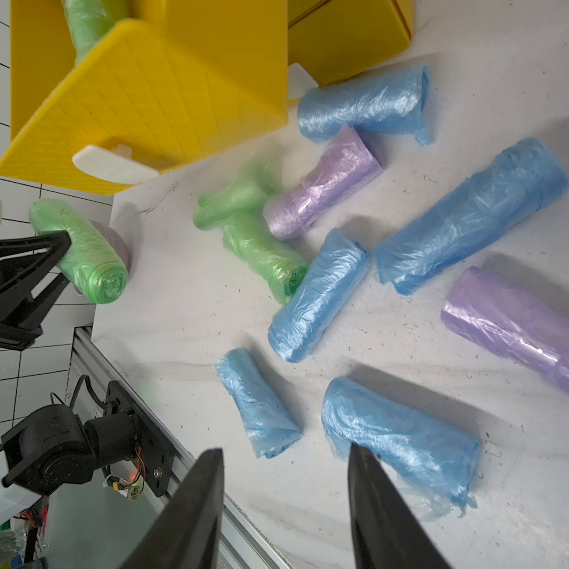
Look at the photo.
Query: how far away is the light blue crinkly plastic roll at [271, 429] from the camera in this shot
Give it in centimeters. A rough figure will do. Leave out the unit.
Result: 27
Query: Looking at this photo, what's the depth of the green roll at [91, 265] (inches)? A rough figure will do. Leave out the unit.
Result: 11
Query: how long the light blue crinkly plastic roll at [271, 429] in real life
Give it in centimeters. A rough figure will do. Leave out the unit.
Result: 10
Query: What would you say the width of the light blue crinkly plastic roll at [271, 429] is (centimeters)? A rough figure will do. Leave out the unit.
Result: 4
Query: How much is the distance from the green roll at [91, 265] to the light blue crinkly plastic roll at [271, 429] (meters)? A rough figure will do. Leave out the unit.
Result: 0.20
